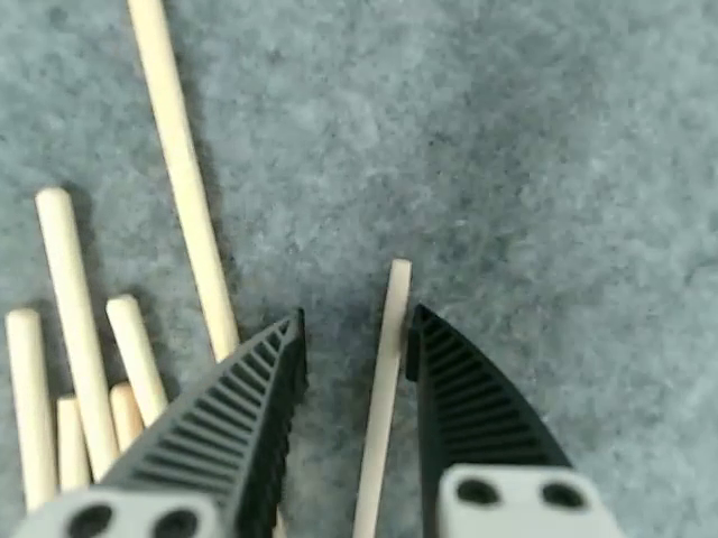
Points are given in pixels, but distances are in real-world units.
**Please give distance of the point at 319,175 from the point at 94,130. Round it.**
Approx. 5 centimeters.

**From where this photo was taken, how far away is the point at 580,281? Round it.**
Approx. 13 centimeters.

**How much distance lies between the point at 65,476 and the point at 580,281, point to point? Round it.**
Approx. 13 centimeters.

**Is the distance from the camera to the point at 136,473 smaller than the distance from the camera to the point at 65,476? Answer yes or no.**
Yes.

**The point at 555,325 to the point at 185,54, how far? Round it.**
Approx. 11 centimeters.

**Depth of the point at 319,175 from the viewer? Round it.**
Approx. 11 centimeters.

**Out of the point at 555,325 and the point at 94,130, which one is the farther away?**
The point at 555,325.

